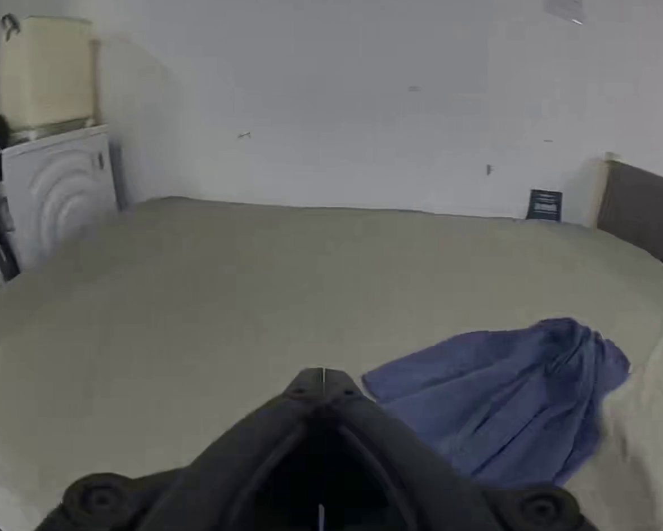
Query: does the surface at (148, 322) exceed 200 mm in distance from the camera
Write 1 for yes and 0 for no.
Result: 1
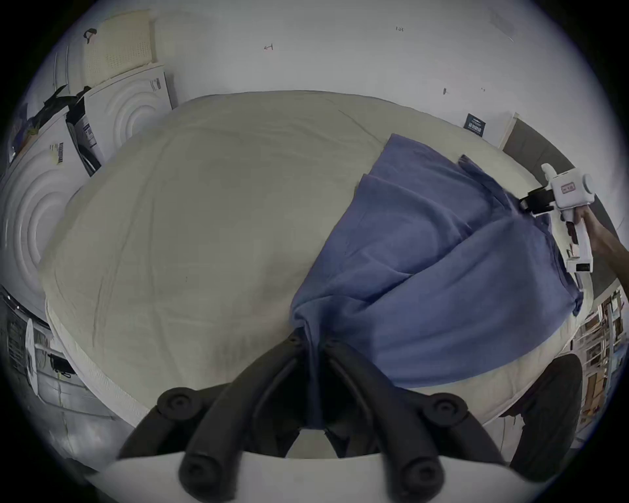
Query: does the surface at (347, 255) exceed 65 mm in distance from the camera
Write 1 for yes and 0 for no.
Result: 1
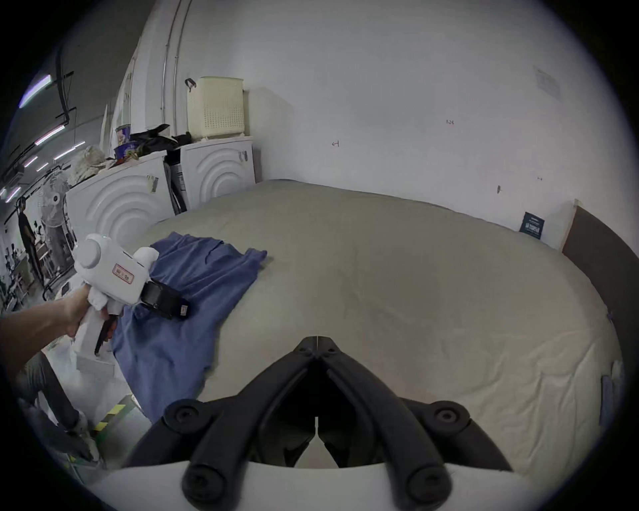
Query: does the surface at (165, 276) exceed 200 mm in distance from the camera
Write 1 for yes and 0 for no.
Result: 1
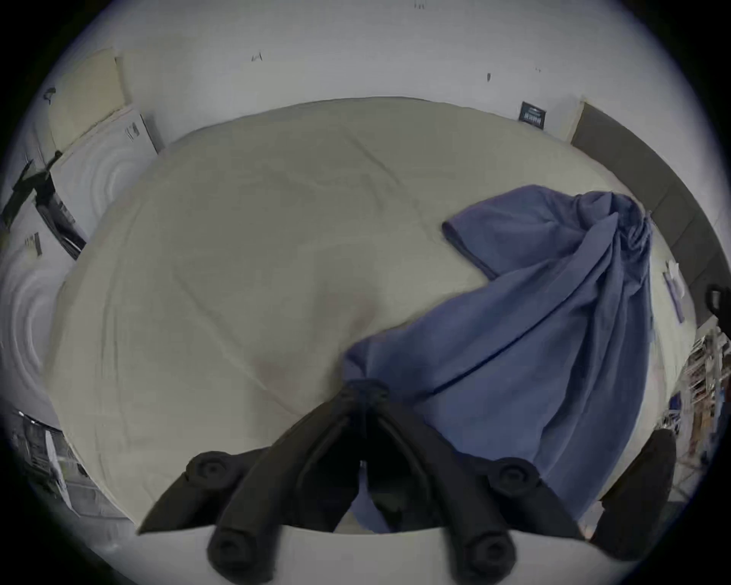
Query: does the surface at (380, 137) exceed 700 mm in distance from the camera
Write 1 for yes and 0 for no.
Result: 0
